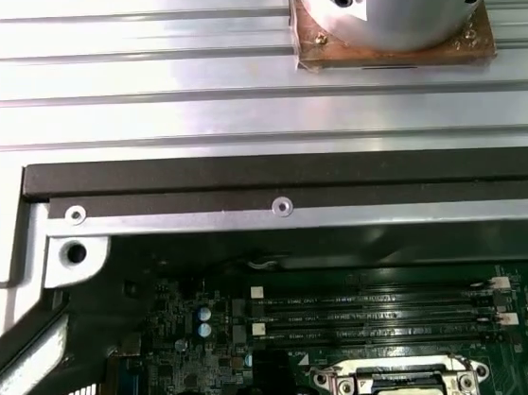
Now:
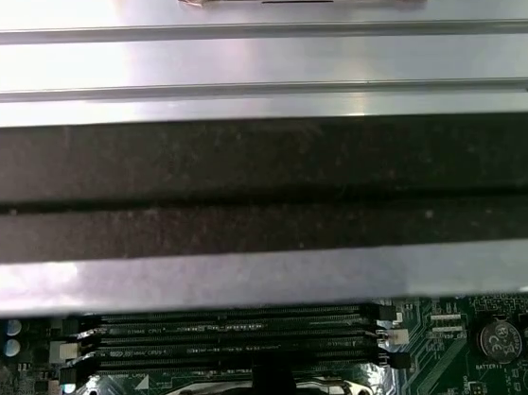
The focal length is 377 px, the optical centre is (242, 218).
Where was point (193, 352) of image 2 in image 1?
[342, 335]
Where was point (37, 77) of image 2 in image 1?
[191, 125]
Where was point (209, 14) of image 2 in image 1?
[322, 78]
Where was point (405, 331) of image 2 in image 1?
[515, 314]
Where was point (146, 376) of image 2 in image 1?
[306, 354]
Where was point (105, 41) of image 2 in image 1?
[243, 98]
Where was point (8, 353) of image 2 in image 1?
[202, 334]
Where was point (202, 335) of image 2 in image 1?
[349, 322]
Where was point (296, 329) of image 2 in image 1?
[421, 316]
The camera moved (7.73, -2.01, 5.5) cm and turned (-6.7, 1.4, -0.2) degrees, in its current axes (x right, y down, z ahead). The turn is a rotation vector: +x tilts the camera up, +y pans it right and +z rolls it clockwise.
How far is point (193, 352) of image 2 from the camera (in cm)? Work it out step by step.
Match in image 1: (342, 335)
Lens distortion: small
With the camera's turn undone = (342, 335) rotated by (6.7, -1.4, 0.2) degrees = (329, 288)
Shift in x = 329 - 193 = 136 px
Pixels from centre = 329 - 242 = 87 px
Depth = (focal length · move right - pixels from centre · move ahead) / shift = (377 · 7.73 - 87 · 5.5) / 136 = (2914.21 - 478.5) / 136 = 2435.71 / 136 = 17.9 cm
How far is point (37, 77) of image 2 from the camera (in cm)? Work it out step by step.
Match in image 1: (191, 125)
Lens distortion: small
With the camera's turn undone = (191, 125) rotated by (6.7, -1.4, 0.2) degrees = (180, 76)
Shift in x = 180 - 37 = 143 px
Pixels from centre = 180 - 242 = -62 px
Depth = (focal length · move right - pixels from centre · move ahead) / shift = (377 · 7.73 - (-62) · 5.5) / 143 = (2914.21 - (-341)) / 143 = 3255.21 / 143 = 22.8 cm
